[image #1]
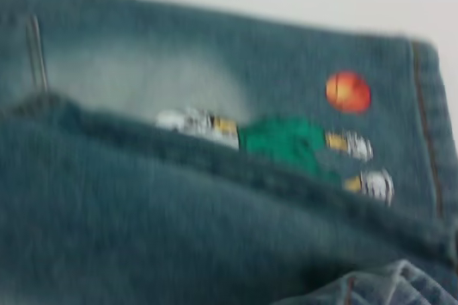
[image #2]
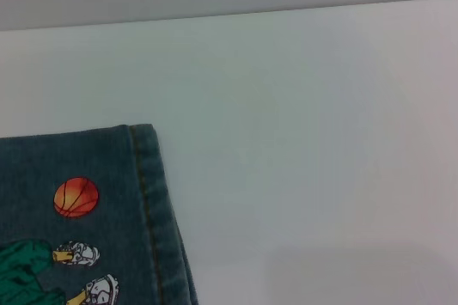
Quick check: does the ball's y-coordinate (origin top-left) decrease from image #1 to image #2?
no
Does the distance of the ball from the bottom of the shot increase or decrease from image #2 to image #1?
increase
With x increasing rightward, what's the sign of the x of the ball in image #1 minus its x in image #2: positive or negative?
positive
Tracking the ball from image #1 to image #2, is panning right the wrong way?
yes
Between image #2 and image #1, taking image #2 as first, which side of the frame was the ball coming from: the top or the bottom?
the bottom
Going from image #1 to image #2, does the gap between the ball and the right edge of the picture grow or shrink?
grow
